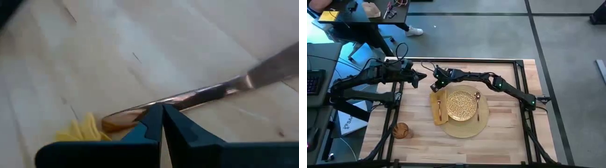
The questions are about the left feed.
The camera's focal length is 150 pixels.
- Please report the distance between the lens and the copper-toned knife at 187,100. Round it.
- ~0.11 m
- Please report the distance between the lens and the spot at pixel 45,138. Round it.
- ~0.16 m
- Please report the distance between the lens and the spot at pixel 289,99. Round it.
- ~0.09 m
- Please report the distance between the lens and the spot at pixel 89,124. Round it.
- ~0.14 m
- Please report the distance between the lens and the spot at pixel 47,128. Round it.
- ~0.16 m
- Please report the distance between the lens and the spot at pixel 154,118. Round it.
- ~0.08 m
